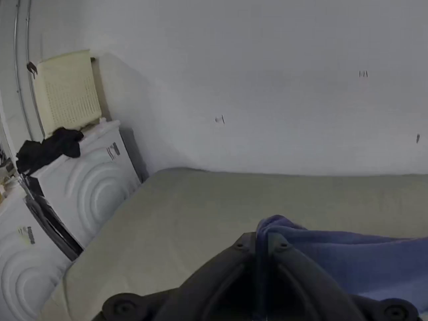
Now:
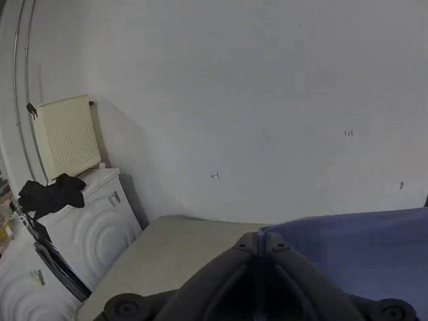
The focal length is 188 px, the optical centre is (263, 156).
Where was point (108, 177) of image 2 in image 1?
[108, 129]
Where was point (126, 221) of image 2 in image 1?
[124, 175]
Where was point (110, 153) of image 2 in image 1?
[111, 106]
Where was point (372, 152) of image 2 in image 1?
[386, 98]
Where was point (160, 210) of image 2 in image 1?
[161, 161]
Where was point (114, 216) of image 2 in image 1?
[112, 170]
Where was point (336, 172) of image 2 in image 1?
[349, 117]
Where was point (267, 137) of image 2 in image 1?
[275, 75]
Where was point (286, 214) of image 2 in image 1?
[294, 163]
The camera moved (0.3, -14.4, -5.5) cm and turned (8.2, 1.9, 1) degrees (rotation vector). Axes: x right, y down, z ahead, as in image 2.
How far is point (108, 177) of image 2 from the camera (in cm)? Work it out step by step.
In image 1: (108, 129)
Lens distortion: too large to triangulate
Estimated depth ≈ 81.5 cm
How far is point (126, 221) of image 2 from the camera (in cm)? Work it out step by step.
In image 1: (124, 175)
Lens distortion: too large to triangulate
Estimated depth ≈ 90.1 cm
